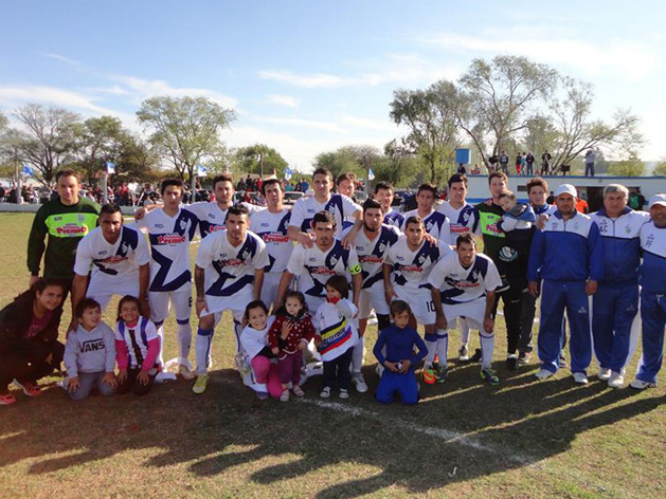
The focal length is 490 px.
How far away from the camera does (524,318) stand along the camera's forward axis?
5555 millimetres

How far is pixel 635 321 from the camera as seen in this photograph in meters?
5.04

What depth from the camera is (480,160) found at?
170ft

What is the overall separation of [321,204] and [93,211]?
249 centimetres

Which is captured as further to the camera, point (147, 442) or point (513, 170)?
point (513, 170)

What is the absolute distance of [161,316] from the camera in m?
5.28

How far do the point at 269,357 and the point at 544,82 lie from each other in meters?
48.4

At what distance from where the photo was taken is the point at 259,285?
510 centimetres

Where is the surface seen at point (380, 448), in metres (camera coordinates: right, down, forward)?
(0.37, 1.54, 3.75)

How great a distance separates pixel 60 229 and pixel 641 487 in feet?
18.4

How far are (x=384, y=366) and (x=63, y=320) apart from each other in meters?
5.02

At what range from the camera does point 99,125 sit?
59.7 meters

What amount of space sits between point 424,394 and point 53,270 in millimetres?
4090

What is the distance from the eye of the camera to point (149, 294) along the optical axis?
520cm

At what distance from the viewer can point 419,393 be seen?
15.8 ft

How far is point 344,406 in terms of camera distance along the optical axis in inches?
178

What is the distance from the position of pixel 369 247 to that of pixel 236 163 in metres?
54.8

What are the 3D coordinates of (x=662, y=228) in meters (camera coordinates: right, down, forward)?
(3.23, -0.20, 4.69)

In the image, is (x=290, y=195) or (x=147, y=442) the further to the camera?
(x=290, y=195)

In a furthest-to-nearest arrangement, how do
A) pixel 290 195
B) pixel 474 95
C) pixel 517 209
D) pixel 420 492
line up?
pixel 474 95 > pixel 290 195 > pixel 517 209 > pixel 420 492

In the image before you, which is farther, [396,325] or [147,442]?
[396,325]

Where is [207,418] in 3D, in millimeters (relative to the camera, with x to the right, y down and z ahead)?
(-1097, 1472, 4257)

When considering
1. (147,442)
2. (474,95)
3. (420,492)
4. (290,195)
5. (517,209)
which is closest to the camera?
(420,492)
